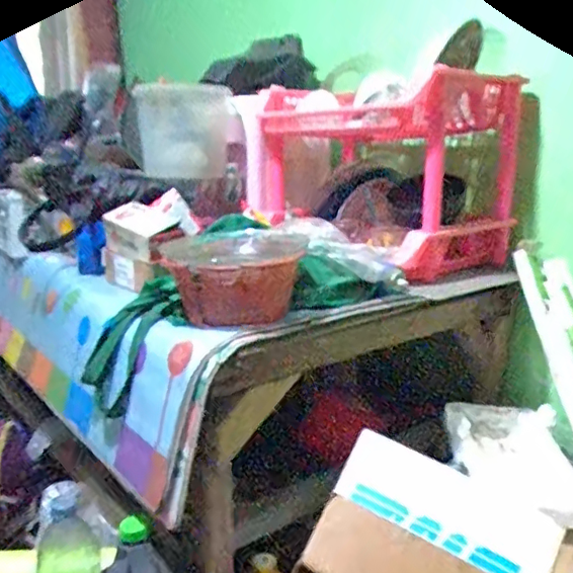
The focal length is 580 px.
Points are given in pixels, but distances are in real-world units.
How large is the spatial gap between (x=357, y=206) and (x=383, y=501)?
24.26 inches

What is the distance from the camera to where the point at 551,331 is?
98.5cm

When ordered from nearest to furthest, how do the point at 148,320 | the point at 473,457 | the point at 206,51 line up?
the point at 148,320 < the point at 473,457 < the point at 206,51

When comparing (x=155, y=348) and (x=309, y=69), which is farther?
(x=309, y=69)

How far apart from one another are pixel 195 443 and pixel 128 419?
14.0 cm

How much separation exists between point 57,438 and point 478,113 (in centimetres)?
108.1

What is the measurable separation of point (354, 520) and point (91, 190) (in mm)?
771

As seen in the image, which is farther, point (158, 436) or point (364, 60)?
point (364, 60)

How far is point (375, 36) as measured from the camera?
1.440m

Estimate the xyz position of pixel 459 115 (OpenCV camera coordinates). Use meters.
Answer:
(0.323, -0.319, 1.078)

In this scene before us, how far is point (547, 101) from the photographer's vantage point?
1036mm

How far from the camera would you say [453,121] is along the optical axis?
108.4cm

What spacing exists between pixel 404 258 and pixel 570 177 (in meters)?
0.362

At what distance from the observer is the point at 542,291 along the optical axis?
1007mm

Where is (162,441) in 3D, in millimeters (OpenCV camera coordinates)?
(-168, 210, 778)

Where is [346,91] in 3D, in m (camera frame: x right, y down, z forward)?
(0.128, -0.415, 1.226)

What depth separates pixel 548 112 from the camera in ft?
3.420

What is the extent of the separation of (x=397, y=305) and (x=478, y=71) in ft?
1.526

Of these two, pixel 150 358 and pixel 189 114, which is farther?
pixel 189 114

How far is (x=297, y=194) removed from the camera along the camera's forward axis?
1.321 m

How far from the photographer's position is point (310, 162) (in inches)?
52.40

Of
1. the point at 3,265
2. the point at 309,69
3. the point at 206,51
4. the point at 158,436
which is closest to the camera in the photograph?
the point at 158,436

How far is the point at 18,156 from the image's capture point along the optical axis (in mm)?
1450
